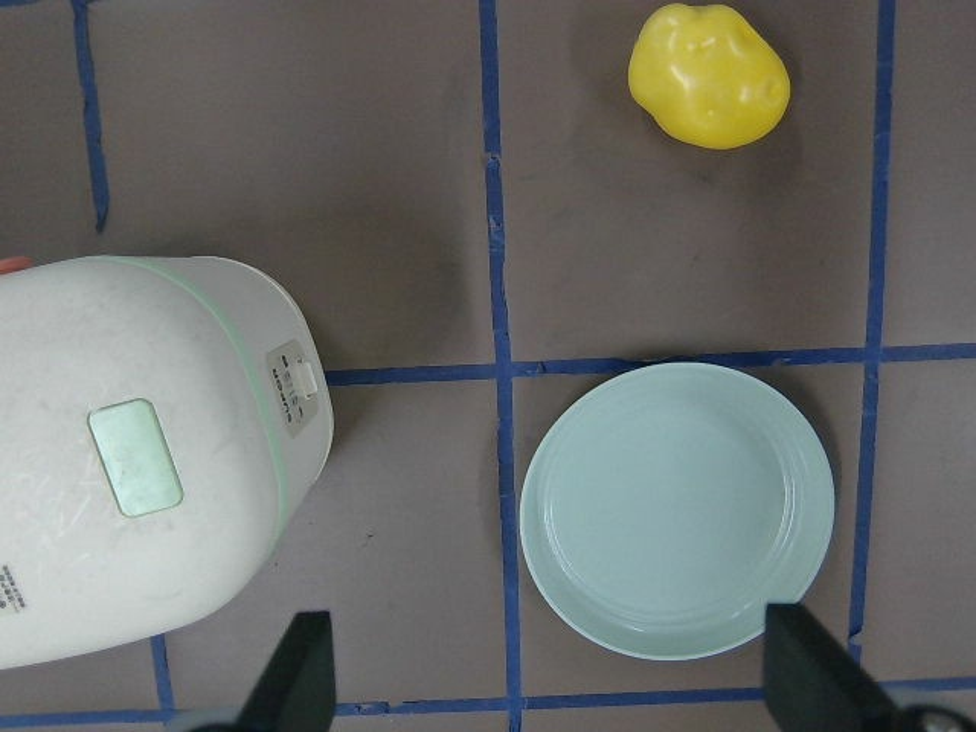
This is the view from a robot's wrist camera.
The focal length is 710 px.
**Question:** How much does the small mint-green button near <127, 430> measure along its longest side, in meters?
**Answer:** It comes to about 0.044 m.

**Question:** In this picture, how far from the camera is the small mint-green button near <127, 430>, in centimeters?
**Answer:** That's 27.4 cm.

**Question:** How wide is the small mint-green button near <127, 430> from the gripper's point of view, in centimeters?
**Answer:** Around 2.5 cm, I'd say.

